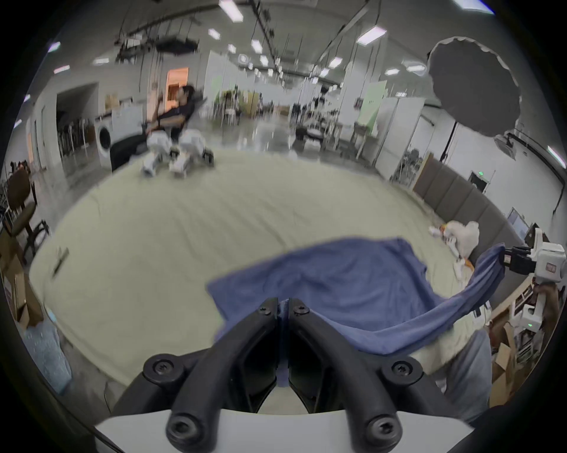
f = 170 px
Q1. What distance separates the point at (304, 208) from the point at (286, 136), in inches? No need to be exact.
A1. approx. 166in

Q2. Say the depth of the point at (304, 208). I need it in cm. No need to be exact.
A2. approx. 57cm

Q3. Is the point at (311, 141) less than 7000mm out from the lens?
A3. yes

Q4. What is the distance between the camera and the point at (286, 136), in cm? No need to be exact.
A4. approx. 406cm

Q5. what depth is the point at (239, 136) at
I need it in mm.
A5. approx. 3410mm

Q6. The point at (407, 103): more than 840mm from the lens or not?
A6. yes

